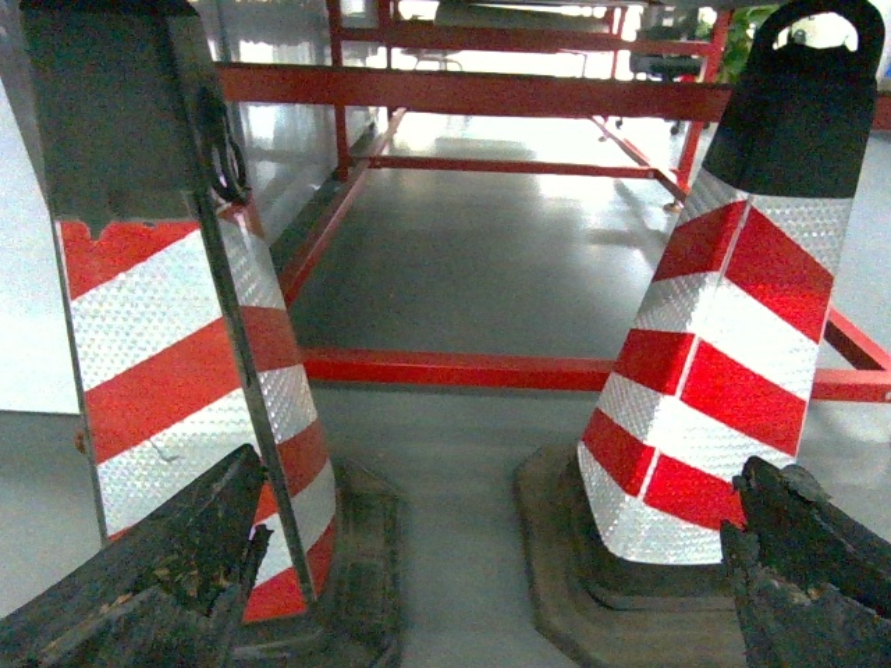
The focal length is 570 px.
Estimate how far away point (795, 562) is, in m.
0.10
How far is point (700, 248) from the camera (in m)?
0.52
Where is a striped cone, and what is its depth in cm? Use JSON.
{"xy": [706, 390], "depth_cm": 54.4}
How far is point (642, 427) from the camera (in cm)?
59.5
